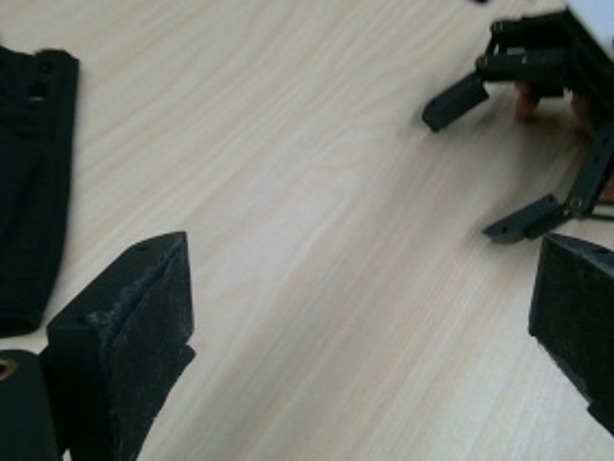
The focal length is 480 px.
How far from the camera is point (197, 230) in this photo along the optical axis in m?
0.260

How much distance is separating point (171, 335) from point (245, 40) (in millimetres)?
294

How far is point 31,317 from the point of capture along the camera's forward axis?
0.223 m

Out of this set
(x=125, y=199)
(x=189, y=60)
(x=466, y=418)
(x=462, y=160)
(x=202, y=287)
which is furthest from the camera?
(x=189, y=60)

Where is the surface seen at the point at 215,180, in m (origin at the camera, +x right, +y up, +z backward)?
(-0.053, 0.029, -0.277)

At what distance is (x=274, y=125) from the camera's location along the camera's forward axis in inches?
11.84

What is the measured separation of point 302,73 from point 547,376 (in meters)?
0.238

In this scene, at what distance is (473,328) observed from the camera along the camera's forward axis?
24.3 centimetres

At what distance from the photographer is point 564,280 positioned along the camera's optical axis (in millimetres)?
88

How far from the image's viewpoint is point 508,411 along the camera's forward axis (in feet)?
0.735

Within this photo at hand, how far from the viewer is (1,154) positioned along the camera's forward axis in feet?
0.849

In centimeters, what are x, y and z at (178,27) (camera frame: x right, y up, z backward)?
(-9.1, 14.4, -33.8)

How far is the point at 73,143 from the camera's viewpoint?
280 millimetres

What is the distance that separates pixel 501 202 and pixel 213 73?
20.4 cm

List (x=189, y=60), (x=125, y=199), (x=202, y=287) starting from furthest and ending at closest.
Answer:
(x=189, y=60) > (x=125, y=199) > (x=202, y=287)

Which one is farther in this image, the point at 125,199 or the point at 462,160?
the point at 462,160

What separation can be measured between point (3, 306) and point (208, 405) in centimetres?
10.5

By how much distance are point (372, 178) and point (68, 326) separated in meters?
0.236

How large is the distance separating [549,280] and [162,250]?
0.248ft

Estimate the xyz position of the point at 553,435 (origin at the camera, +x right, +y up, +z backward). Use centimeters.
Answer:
(11.7, -9.8, -22.0)

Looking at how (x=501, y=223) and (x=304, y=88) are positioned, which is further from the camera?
(x=304, y=88)

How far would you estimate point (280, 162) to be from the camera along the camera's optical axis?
0.287m
